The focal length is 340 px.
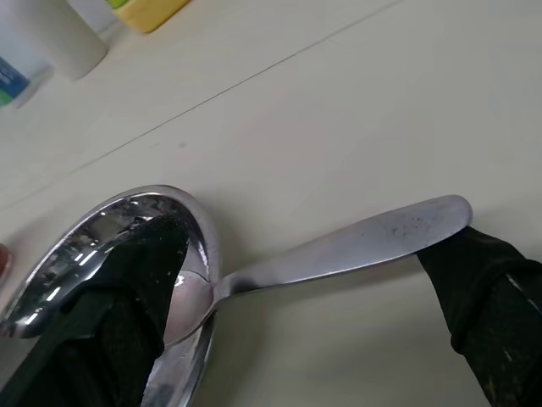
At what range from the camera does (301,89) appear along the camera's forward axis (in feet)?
0.68

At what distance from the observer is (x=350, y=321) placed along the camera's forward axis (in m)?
0.11

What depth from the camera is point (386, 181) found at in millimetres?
139

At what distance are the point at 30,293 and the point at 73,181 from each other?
0.14 meters

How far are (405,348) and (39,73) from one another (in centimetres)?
77.5

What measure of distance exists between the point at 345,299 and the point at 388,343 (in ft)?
0.07

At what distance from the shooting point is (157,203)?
0.17 metres

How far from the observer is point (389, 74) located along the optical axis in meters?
0.18

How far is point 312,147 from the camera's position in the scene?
0.562 feet

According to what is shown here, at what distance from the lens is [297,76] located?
0.22m

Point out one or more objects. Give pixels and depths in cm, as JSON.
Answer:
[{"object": "spoon", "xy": [340, 250], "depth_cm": 10.0}]

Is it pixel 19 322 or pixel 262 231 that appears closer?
pixel 262 231

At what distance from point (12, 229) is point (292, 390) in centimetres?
30.7

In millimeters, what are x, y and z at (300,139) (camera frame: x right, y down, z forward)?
(18, -35, 180)

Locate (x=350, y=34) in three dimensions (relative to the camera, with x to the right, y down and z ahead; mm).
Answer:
(55, -111, 217)

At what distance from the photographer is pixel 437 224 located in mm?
81

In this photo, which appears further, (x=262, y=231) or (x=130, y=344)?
(x=262, y=231)

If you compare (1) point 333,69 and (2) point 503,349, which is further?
(1) point 333,69
